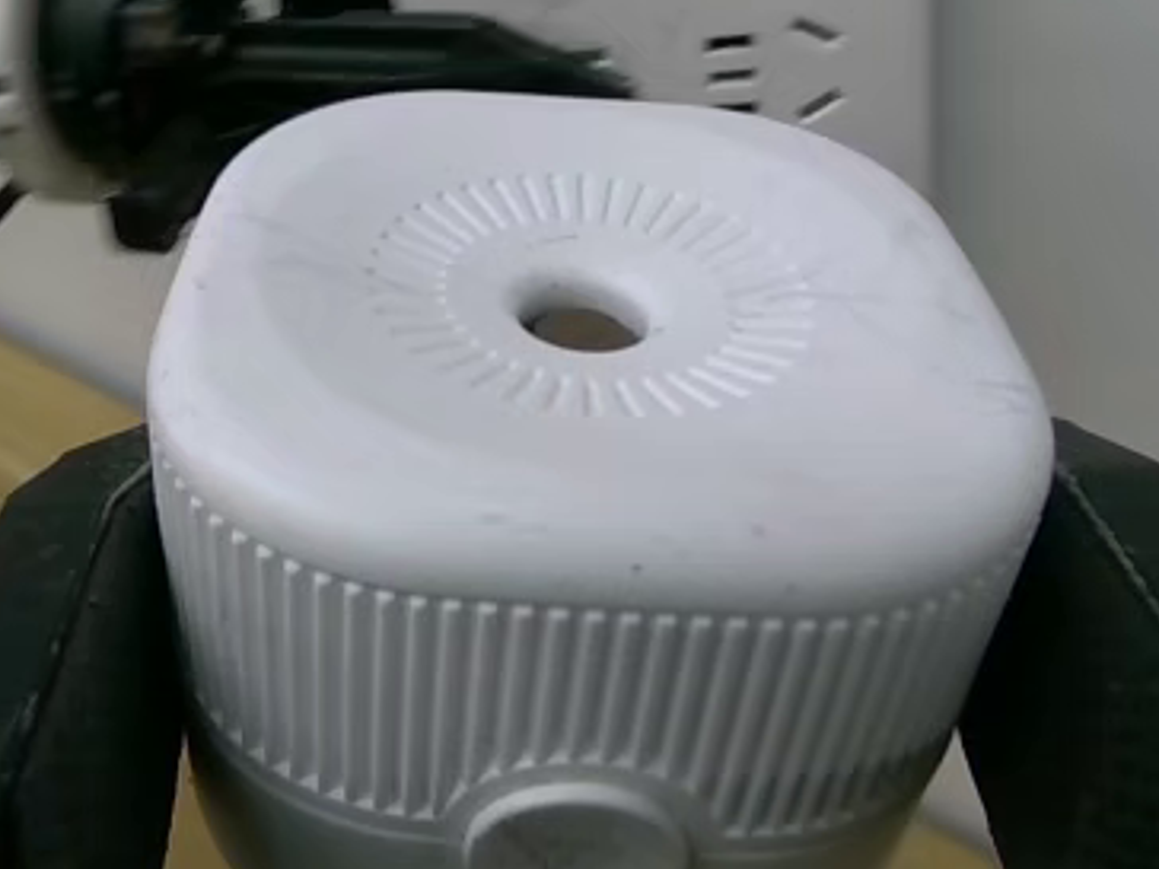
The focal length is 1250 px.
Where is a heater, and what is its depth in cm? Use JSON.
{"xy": [587, 412], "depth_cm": 7.2}
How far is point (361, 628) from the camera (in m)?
0.07
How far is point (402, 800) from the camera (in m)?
0.07
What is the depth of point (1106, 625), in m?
0.07
